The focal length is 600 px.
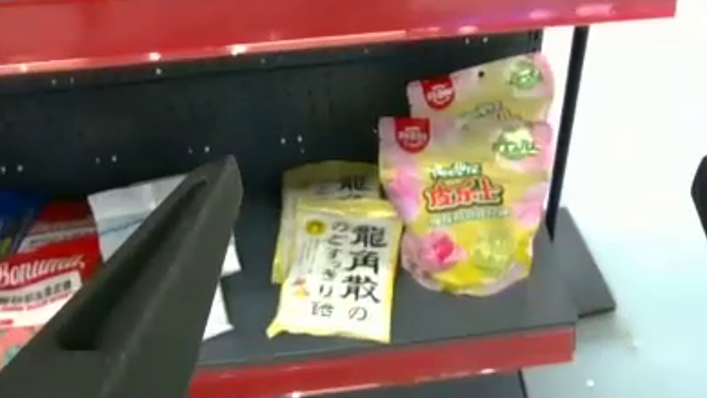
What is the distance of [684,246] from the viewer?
1327 mm

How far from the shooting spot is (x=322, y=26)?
34.0cm

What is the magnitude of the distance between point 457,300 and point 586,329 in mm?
666

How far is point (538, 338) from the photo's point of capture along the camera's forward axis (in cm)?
63.5

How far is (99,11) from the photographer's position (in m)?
0.34

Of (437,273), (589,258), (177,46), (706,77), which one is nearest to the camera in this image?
(177,46)

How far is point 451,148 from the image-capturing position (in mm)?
589

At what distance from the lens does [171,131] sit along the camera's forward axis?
81.1 cm

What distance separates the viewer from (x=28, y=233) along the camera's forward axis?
80.8 cm

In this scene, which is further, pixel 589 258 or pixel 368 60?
pixel 589 258

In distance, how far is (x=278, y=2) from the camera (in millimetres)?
338

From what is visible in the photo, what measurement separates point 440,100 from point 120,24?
0.36 metres

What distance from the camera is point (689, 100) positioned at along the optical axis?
166.7cm

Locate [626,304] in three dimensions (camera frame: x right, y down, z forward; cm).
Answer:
(59.1, 22.9, 123.4)

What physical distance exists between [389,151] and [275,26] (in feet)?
0.93

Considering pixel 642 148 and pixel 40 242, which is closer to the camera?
pixel 40 242

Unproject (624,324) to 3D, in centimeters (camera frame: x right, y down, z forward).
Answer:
(57.2, 26.6, 120.3)

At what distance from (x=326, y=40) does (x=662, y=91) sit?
1.68 m

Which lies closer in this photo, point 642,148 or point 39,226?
point 39,226

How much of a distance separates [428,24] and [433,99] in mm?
292

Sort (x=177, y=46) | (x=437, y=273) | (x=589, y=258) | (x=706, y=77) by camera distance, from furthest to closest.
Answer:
1. (x=706, y=77)
2. (x=589, y=258)
3. (x=437, y=273)
4. (x=177, y=46)

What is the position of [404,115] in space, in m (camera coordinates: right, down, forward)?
(0.072, -0.113, 0.807)

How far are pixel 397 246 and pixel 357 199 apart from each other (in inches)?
3.49
